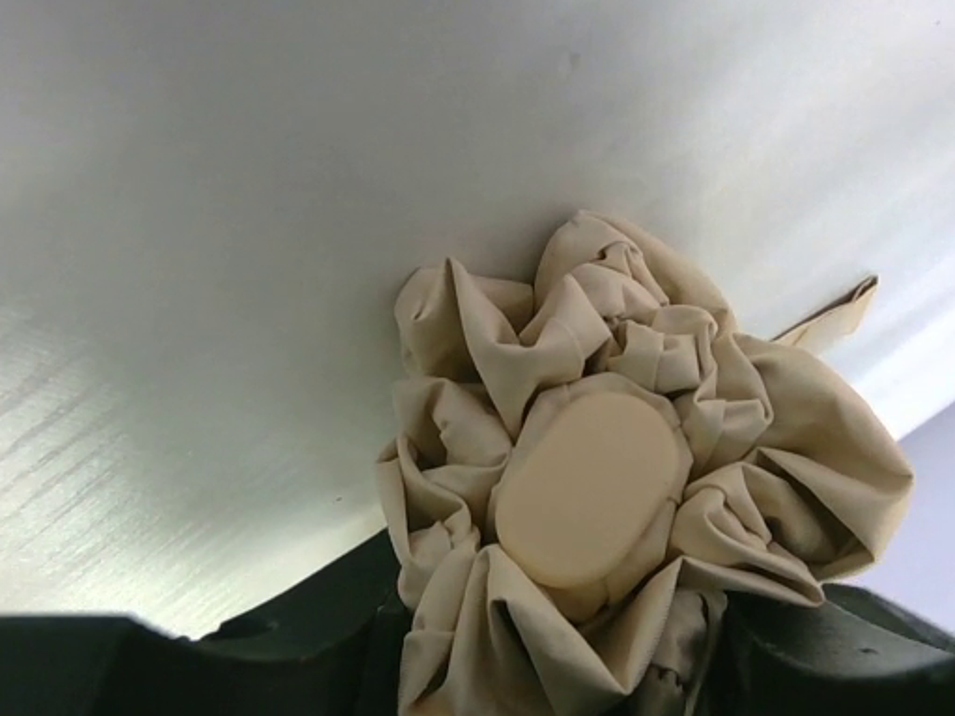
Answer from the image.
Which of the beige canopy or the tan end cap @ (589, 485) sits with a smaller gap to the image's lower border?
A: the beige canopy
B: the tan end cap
A
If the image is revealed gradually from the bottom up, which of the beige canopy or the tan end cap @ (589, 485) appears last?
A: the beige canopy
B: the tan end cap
B
